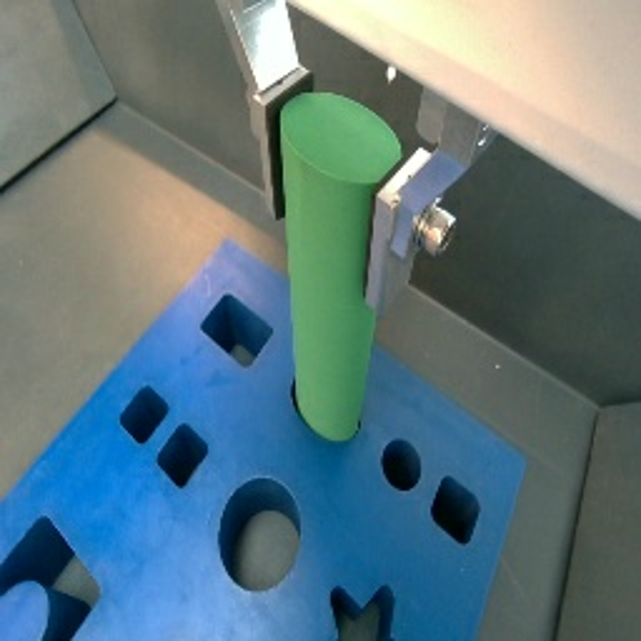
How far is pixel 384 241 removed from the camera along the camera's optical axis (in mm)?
116

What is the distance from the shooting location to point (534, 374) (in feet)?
1.008

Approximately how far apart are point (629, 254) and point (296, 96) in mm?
230

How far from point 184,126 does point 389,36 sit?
1.271 feet

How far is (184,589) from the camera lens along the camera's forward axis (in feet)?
0.632

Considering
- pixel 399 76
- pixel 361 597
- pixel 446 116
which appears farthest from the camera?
pixel 399 76

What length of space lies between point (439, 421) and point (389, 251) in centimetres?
14.1

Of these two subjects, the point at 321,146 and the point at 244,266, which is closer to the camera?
the point at 321,146

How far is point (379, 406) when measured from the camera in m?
0.238

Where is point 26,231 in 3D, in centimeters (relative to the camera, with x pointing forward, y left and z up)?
(36.6, 27.2, 6.3)

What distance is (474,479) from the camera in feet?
0.720

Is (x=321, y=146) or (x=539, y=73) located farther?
(x=321, y=146)

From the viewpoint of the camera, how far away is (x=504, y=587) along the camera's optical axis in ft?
0.791

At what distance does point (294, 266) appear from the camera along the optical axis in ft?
0.482

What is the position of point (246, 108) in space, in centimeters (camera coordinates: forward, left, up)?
(35.2, 6.0, 14.3)

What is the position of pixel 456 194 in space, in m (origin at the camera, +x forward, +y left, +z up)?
(0.288, -0.106, 0.070)

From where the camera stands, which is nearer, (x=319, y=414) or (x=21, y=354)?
(x=319, y=414)

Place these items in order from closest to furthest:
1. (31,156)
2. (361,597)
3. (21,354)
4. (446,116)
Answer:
(446,116), (361,597), (21,354), (31,156)

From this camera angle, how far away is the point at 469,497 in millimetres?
219

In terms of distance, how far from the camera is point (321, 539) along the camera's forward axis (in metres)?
0.205

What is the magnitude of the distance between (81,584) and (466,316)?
0.310 meters

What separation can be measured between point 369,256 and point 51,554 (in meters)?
0.228

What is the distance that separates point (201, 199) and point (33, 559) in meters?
0.262
